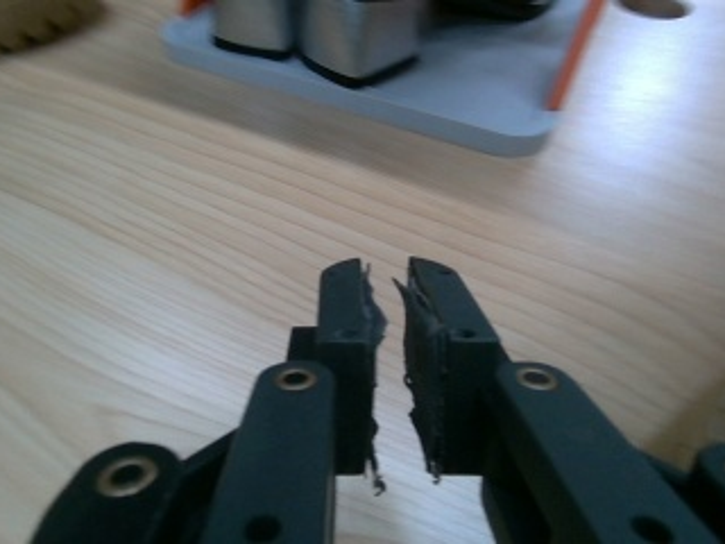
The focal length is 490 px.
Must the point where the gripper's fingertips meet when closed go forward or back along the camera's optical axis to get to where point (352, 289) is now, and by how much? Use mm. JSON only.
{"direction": "back", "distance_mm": 20}

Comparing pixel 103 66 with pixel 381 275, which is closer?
pixel 381 275

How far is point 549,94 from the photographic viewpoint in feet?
0.856

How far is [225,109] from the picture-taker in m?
0.263

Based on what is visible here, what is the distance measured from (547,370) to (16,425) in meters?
0.160

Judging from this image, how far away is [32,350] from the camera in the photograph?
0.168 meters

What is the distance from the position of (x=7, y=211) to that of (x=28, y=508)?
136mm

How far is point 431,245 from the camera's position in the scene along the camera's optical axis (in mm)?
204

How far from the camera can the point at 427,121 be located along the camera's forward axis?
24.8 centimetres

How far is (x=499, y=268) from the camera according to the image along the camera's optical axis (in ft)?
0.646

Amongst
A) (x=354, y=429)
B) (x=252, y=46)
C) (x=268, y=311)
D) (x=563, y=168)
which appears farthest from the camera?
(x=252, y=46)

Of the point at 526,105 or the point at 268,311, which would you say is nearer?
the point at 268,311

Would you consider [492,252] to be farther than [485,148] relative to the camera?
No

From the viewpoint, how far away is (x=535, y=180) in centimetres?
23.1

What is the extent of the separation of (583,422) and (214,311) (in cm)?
14.4

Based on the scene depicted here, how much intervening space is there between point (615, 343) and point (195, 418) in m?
0.145

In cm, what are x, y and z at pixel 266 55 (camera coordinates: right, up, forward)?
(-5.5, 12.3, 27.6)

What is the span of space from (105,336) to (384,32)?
191mm

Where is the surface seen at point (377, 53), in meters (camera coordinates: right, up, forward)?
(0.007, 0.111, 0.250)

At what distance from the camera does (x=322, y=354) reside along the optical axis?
76mm

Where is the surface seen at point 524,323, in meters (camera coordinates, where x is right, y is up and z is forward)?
(0.059, -0.018, 0.181)

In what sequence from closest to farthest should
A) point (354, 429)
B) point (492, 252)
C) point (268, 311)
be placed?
point (354, 429) < point (268, 311) < point (492, 252)

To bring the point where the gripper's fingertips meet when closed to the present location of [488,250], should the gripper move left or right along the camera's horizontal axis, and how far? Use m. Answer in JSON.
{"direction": "right", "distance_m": 0.047}

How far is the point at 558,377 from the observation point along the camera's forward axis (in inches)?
2.88

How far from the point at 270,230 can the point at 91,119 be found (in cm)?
13.3

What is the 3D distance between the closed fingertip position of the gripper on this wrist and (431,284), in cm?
2.2

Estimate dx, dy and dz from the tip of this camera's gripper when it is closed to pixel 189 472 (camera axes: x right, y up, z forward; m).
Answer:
(-0.026, -0.019, -0.053)
